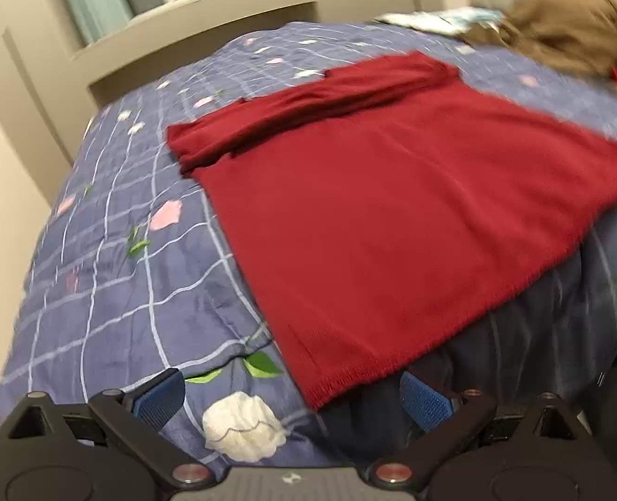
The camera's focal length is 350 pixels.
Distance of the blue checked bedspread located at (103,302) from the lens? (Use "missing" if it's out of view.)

~260 mm.

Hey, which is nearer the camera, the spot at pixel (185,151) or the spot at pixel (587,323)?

The spot at pixel (587,323).

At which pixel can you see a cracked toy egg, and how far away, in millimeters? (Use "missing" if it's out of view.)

missing

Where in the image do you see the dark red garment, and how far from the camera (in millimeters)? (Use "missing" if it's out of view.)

(382,221), 237 mm

